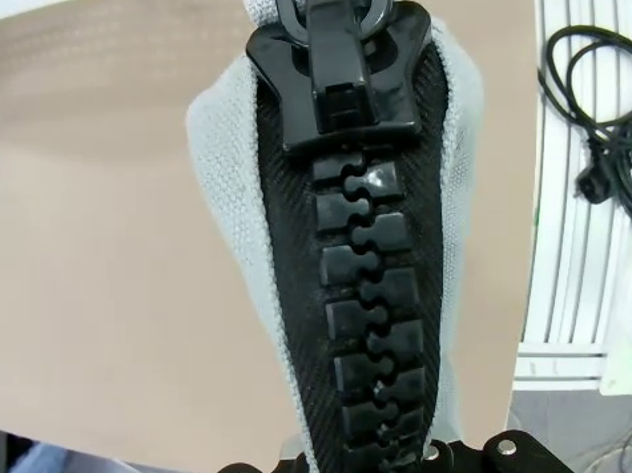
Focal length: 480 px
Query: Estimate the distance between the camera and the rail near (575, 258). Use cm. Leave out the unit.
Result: 47.0
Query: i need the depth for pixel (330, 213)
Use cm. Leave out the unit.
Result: 7.6
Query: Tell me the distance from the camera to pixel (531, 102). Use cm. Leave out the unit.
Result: 32.3
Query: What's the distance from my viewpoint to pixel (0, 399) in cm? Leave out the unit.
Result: 42.8
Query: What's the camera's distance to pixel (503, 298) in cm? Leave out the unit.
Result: 35.1
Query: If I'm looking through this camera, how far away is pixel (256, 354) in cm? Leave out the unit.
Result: 38.1
